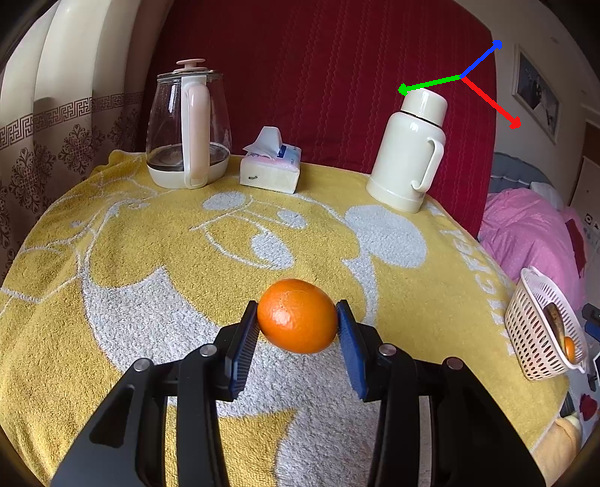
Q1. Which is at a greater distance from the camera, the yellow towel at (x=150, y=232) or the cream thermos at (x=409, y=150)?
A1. the cream thermos

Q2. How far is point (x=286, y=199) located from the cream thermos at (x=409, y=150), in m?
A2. 0.237 m

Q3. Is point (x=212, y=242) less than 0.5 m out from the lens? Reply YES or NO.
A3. YES

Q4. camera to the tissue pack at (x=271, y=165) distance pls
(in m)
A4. 0.337 m

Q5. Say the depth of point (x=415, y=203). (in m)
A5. 0.403 m

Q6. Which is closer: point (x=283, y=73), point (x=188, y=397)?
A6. point (x=188, y=397)

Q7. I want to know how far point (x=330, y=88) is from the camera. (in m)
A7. 0.736 m

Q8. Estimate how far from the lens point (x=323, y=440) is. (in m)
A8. 0.107 m

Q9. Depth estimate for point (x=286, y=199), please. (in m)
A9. 0.344 m

